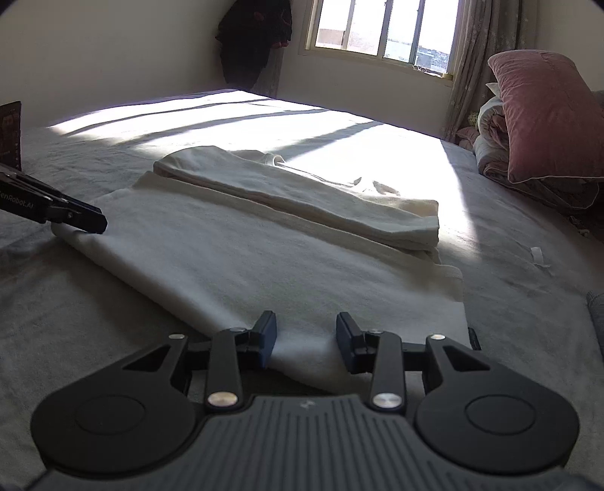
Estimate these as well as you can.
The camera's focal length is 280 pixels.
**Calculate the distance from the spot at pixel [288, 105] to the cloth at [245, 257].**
1.288 m

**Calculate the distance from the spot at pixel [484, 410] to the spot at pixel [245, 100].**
1.520 m

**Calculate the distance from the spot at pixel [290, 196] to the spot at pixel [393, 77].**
2.384 m

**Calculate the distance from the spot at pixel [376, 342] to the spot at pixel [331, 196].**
0.250 m

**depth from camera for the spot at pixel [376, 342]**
0.093 m

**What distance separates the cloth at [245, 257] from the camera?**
0.208 m

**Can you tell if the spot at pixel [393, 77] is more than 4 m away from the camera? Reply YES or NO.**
NO

